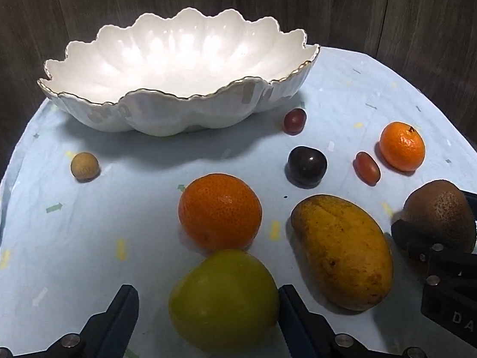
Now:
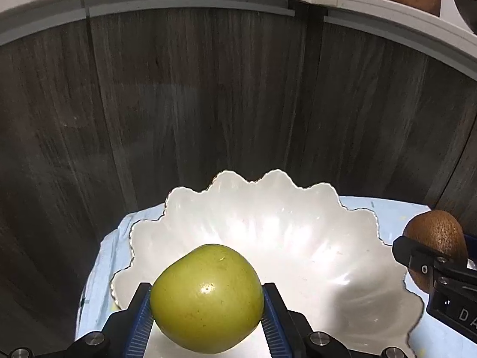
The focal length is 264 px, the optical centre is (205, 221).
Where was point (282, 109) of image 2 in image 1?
[221, 0]
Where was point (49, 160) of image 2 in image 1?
[19, 41]
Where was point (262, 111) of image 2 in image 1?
[199, 1]
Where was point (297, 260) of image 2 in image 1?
[212, 64]
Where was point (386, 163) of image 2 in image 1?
[321, 27]
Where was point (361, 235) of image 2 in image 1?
[265, 34]
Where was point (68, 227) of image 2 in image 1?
[34, 98]
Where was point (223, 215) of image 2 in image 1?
[145, 40]
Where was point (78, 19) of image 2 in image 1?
out of view
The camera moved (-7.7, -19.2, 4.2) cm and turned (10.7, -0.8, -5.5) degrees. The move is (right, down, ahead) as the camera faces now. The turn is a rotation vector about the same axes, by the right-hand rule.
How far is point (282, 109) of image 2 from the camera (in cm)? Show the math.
Match in image 1: (221, 0)
Lens distortion: too large to triangulate
Estimated depth ≈ 53.4 cm
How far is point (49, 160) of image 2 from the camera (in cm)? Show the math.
Match in image 1: (19, 41)
Lens distortion: too large to triangulate
Estimated depth ≈ 29.3 cm
